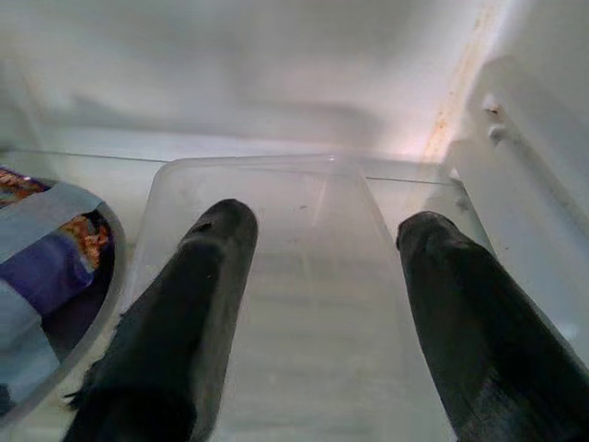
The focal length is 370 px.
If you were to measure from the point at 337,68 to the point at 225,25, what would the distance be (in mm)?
81

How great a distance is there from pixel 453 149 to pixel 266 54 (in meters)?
0.154

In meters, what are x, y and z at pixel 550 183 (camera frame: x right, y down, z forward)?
(0.124, -0.017, 0.180)

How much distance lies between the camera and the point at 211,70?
27.1 centimetres

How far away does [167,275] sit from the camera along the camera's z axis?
6.5 cm

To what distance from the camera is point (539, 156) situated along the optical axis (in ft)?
0.620

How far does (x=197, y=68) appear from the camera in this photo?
0.888ft

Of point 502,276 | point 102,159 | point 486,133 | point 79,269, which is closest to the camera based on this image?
point 502,276

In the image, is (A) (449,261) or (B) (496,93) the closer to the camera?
(A) (449,261)

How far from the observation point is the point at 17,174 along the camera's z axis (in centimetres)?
21.2

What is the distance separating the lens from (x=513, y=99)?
8.46 inches

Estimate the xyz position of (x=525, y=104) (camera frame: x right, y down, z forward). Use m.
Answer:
(0.127, -0.062, 0.204)

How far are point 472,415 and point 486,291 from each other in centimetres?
2.1

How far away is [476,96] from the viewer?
0.833ft

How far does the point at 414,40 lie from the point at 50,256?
0.251m

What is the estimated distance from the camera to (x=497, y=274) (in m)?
0.067

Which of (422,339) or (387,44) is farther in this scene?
(387,44)

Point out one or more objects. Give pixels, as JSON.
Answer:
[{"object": "clear plastic container", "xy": [276, 239]}]
